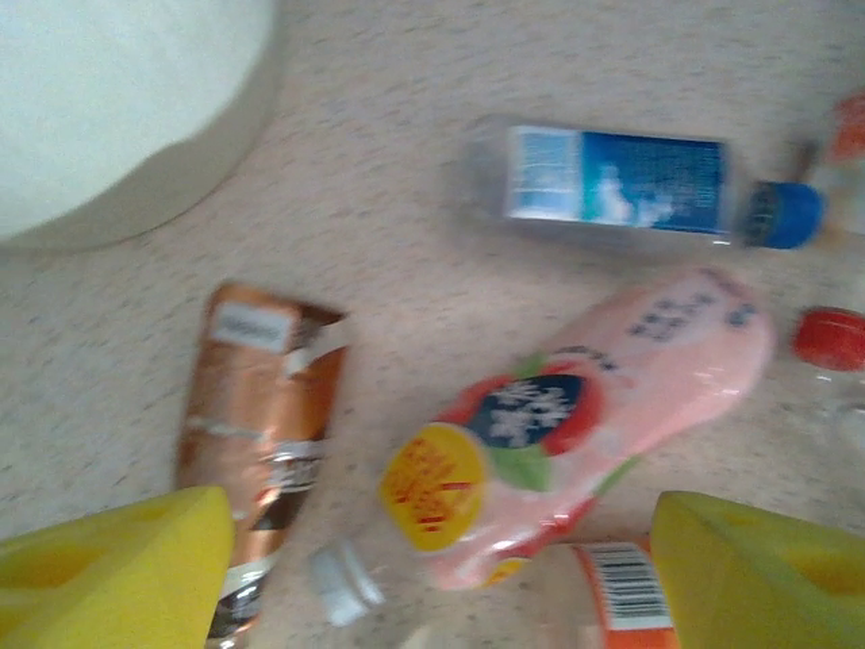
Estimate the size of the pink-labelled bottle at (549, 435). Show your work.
Actual span ≈ 20.4 cm
Edge pixels: (324, 606), (745, 287)
Span in pixels = √((745 - 324)² + (606 - 287)²) = 528 px
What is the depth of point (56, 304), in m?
0.254
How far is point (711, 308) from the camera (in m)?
0.203
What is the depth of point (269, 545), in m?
0.204
